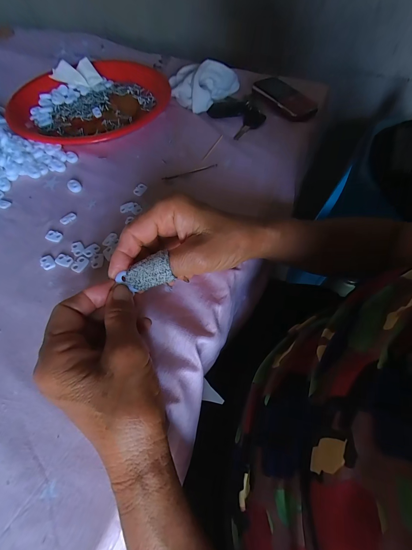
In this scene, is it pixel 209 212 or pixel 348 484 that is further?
pixel 209 212

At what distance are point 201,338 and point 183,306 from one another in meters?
0.039

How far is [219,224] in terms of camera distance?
8.08 inches

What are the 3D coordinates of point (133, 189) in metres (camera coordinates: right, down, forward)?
(-0.093, -0.110, 0.326)

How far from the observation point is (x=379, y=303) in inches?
7.79

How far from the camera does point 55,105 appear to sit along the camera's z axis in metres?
0.430

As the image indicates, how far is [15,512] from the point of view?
0.170m

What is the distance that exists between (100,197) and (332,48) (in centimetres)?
93.9

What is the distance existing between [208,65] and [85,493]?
529mm

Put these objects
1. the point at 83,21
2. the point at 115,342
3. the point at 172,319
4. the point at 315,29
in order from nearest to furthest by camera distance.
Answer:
1. the point at 115,342
2. the point at 172,319
3. the point at 315,29
4. the point at 83,21

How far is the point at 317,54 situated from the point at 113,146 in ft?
2.753

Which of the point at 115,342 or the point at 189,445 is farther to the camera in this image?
the point at 189,445

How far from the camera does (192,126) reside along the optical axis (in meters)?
0.393

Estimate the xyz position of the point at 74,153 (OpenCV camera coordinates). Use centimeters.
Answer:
(-18.8, -17.4, 36.4)

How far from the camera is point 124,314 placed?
0.184m

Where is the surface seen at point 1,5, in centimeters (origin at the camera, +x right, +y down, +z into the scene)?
(-66.5, -87.6, 82.4)

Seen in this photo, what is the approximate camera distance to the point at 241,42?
0.787 m

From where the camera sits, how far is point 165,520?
0.139m

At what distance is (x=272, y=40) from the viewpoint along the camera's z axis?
2.496 ft

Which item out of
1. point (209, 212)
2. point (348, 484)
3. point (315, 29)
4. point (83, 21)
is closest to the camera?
point (348, 484)

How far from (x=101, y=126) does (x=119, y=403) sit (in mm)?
415

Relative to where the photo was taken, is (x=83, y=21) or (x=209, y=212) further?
(x=83, y=21)

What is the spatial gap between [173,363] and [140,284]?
7.4 centimetres
